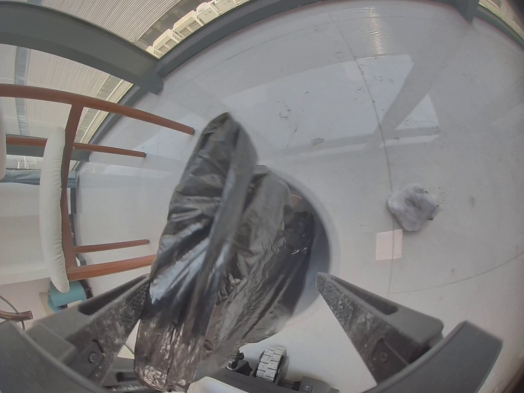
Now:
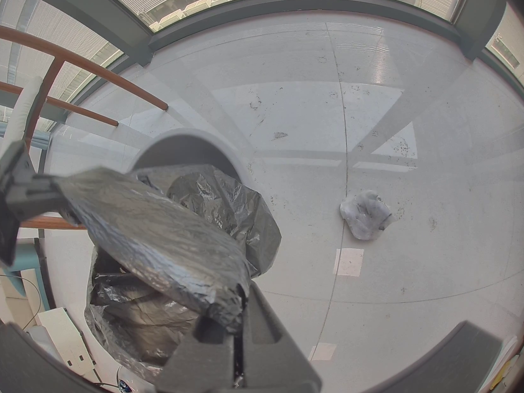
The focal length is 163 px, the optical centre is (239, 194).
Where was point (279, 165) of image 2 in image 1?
[322, 172]
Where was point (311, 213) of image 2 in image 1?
[361, 213]
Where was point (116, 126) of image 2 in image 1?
[144, 157]
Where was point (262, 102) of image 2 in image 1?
[291, 110]
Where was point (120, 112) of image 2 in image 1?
[145, 143]
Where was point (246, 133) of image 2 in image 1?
[282, 144]
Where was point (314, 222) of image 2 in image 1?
[365, 221]
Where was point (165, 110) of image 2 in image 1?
[192, 134]
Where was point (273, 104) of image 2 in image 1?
[303, 110]
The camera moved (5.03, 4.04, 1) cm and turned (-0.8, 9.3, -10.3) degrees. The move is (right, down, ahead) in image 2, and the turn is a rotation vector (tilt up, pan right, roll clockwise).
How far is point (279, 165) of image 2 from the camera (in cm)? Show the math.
Same point in image 1: (322, 172)
Lens distortion: too large to triangulate
Depth by eye: about 38.0 cm
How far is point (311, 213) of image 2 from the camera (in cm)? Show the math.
Same point in image 1: (361, 213)
Lens distortion: too large to triangulate
Depth by eye: about 35.0 cm
